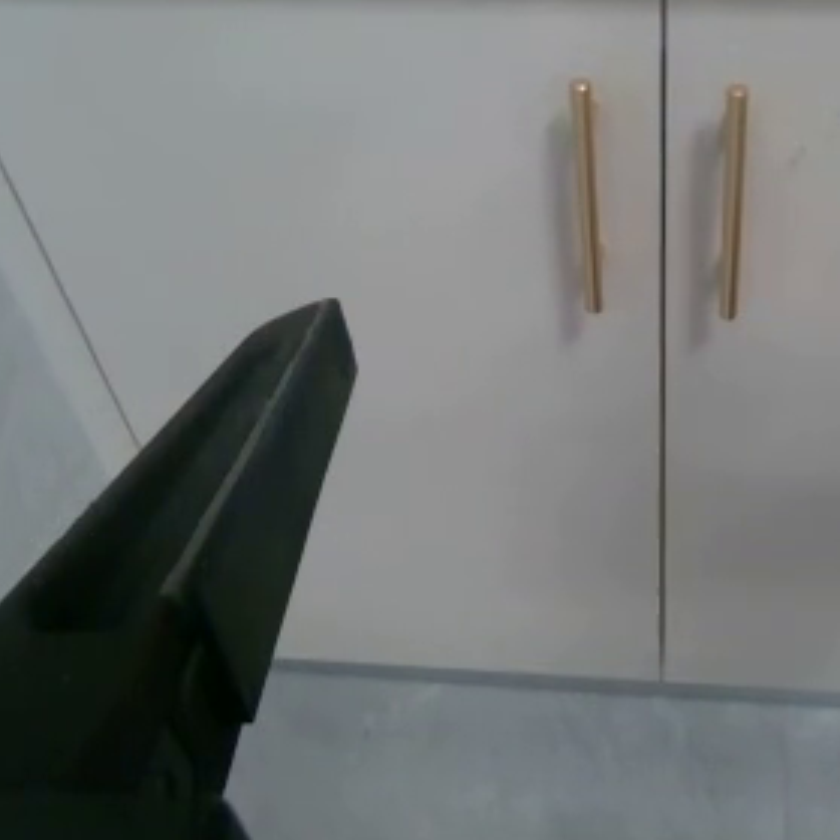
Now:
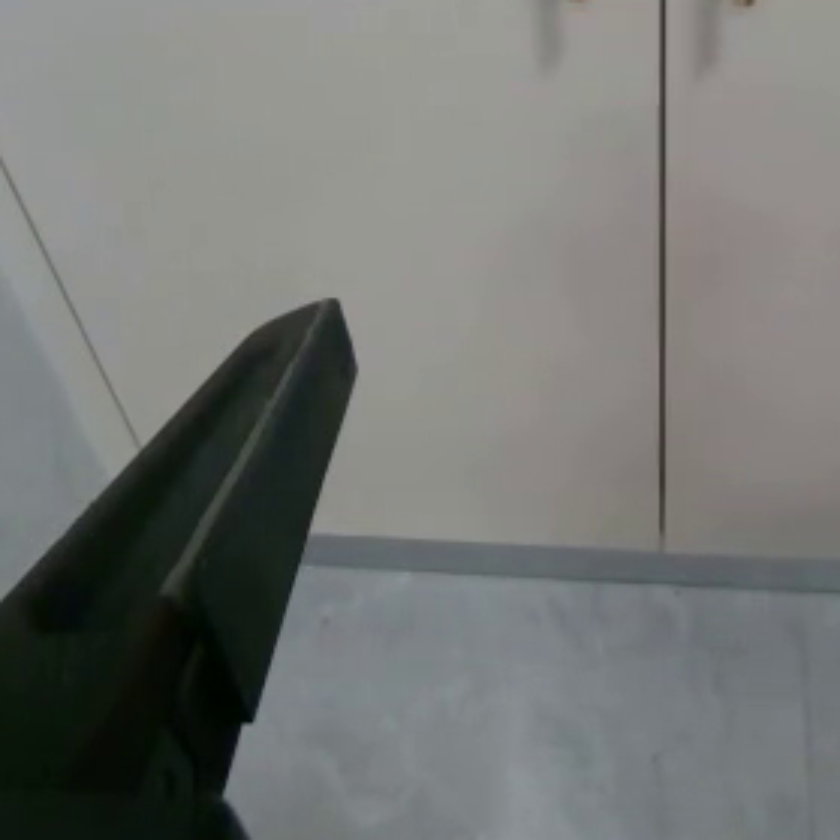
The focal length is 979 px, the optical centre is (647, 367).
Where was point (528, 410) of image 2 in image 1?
[548, 577]
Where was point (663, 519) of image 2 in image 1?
[663, 657]
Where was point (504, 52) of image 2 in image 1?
[533, 332]
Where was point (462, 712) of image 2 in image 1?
[488, 817]
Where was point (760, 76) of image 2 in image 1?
[742, 352]
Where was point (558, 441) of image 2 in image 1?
[573, 599]
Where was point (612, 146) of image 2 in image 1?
[621, 396]
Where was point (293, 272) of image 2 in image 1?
[352, 477]
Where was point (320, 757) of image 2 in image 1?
out of view
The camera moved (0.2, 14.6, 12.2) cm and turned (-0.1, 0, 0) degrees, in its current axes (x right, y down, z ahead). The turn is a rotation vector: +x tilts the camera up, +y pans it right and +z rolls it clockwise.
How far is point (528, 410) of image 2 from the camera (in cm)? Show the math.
In image 1: (548, 577)
Lens distortion: small
With the camera's turn undone = (548, 577) rotated by (0.1, 0, 0) degrees = (548, 575)
Shift in y = 575 - 410 = 165 px
Pixels from centre = 575 - 367 = 208 px
Depth = (focal length * move down - pixels from centre * move ahead) / shift = (979 * 14.6 - 208 * 12.2) / 165 = (14293.4 - 2537.6) / 165 = 11755.8 / 165 = 71.2 cm
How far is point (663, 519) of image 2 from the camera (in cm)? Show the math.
In image 1: (663, 657)
Lens distortion: small
With the camera's turn undone = (663, 657) rotated by (0.1, 0, 0) degrees = (663, 655)
Shift in y = 655 - 519 = 136 px
Pixels from centre = 655 - 367 = 288 px
Depth = (focal length * move down - pixels from centre * move ahead) / shift = (979 * 14.6 - 288 * 12.2) / 136 = (14293.4 - 3513.6) / 136 = 10779.8 / 136 = 79.3 cm
